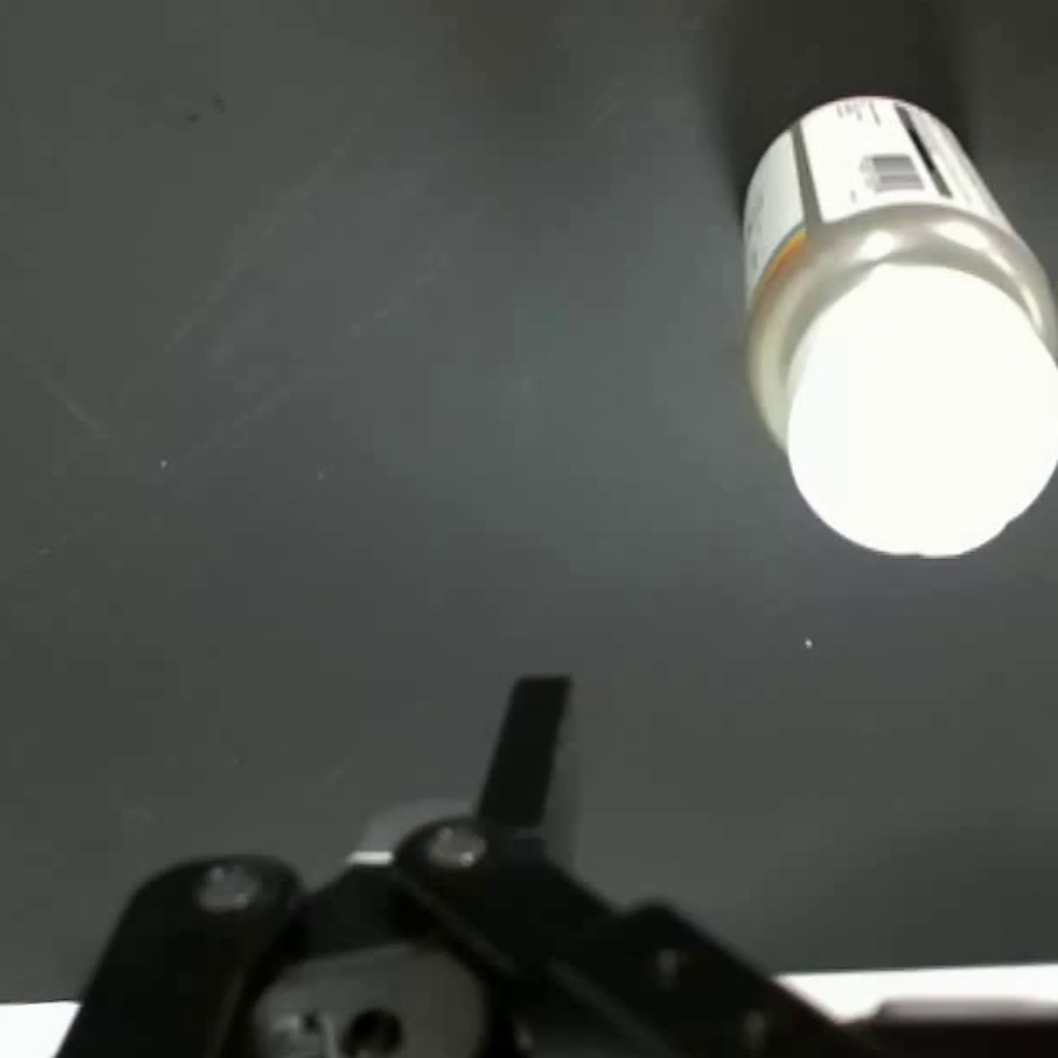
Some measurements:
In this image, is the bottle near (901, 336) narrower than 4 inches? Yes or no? yes
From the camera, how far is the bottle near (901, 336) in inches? ~7.2 inches
